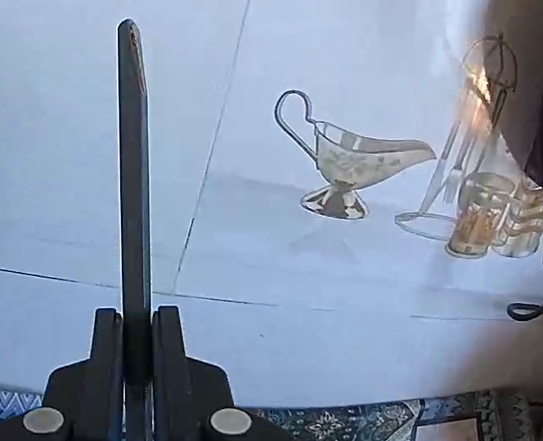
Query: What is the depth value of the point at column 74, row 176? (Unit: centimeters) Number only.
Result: 29.4
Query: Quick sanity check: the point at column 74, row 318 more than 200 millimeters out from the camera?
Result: Yes
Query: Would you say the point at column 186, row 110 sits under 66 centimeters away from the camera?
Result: Yes
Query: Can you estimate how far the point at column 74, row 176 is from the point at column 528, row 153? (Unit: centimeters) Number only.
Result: 36.8
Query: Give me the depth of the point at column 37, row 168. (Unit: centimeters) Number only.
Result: 28.4
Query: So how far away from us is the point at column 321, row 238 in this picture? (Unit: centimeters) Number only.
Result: 37.0
